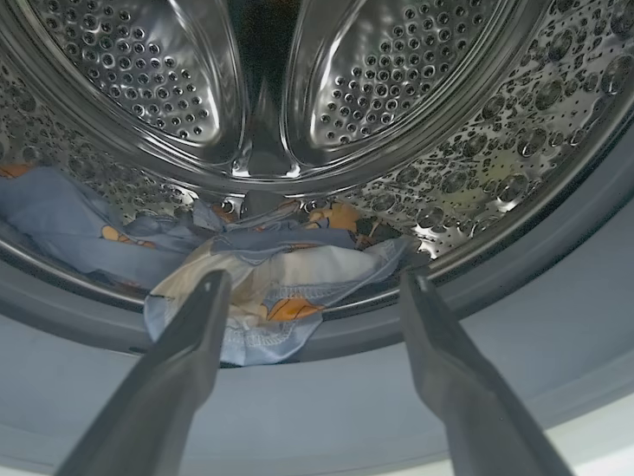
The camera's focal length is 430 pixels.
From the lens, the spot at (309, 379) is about 21 cm away.
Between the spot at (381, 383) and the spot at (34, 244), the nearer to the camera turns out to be the spot at (381, 383).
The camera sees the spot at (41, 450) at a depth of 18 cm.
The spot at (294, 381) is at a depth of 21 cm.
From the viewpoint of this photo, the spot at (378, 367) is 20 cm away.
